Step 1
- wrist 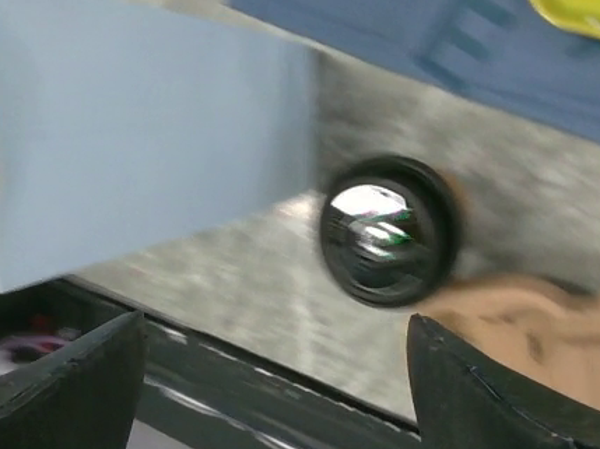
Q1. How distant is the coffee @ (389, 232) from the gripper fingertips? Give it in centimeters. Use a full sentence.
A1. The gap between the jaw tips and the coffee @ (389, 232) is about 16.0 cm.

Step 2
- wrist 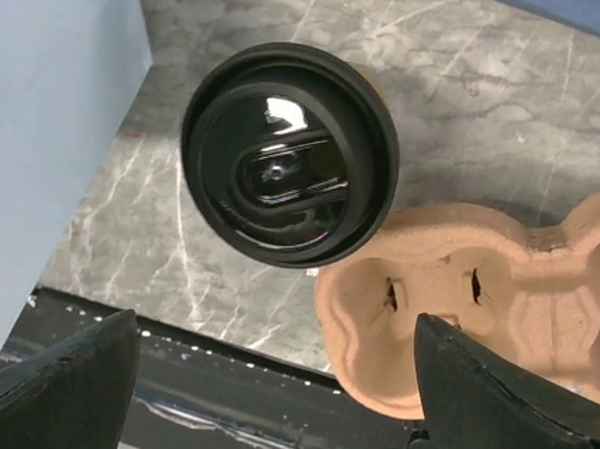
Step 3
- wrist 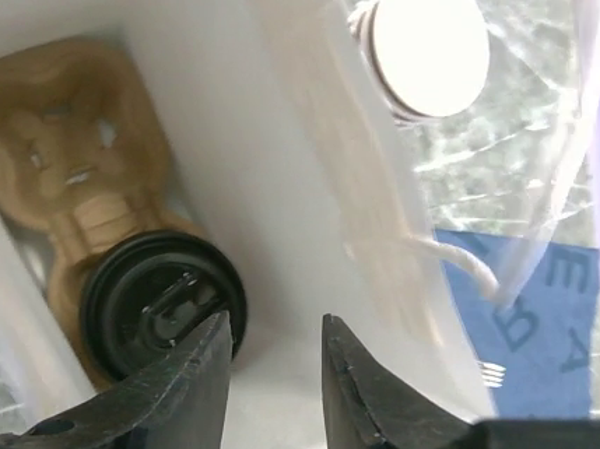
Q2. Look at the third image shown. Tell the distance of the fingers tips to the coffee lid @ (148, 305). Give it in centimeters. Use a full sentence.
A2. Measured from the fingertips, the coffee lid @ (148, 305) is 13.9 cm away.

